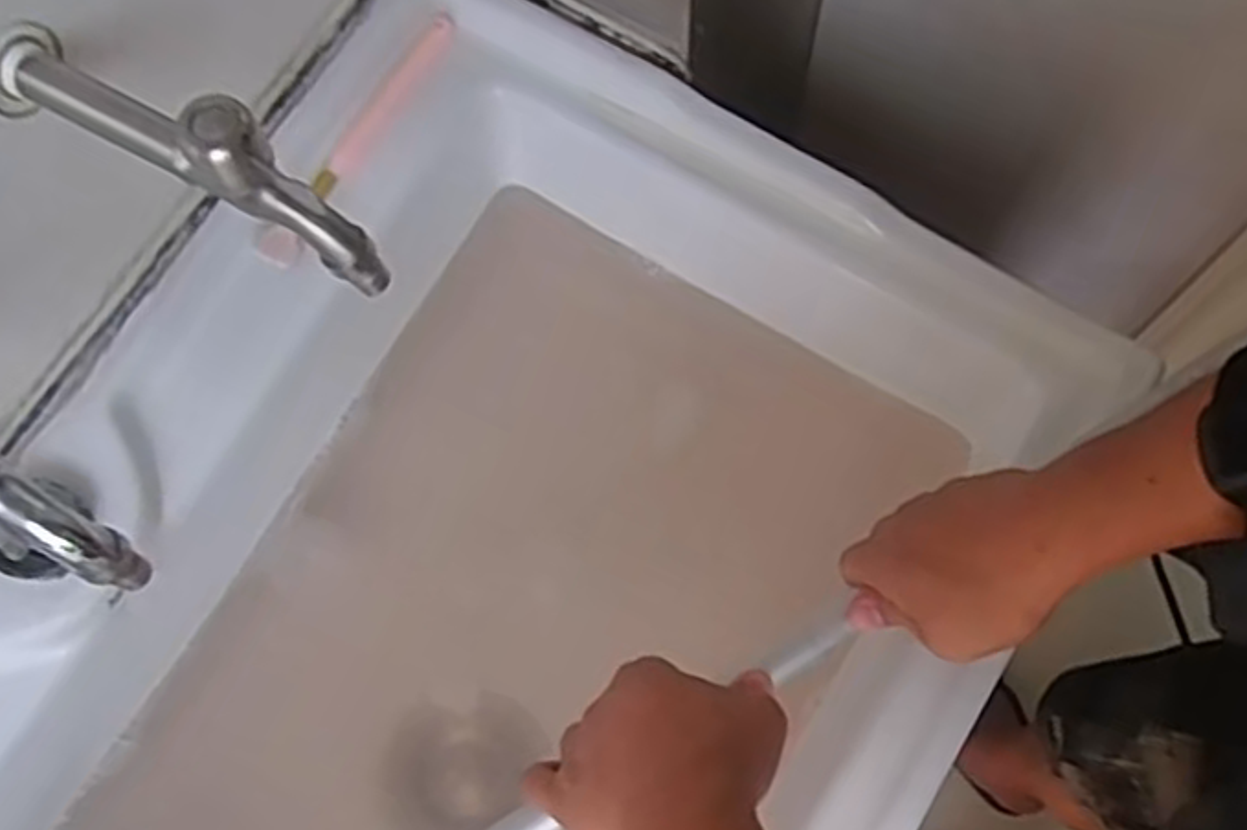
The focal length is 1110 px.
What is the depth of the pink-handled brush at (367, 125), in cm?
65.0
